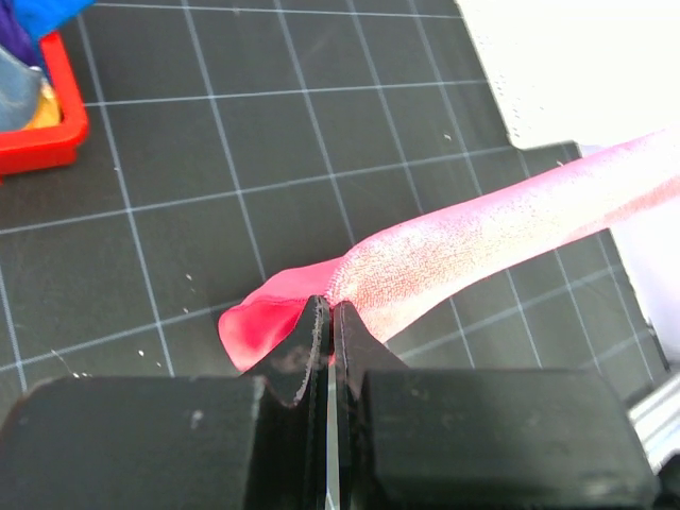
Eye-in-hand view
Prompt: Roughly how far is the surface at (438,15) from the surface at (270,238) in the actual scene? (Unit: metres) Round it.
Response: about 0.44 m

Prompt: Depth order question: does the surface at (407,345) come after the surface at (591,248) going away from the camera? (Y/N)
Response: N

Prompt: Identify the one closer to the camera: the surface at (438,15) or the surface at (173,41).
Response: the surface at (173,41)

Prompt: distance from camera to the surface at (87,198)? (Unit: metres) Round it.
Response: about 0.37 m

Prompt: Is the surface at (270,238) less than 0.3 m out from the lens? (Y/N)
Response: N

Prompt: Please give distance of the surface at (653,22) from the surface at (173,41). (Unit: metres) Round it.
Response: about 0.67 m

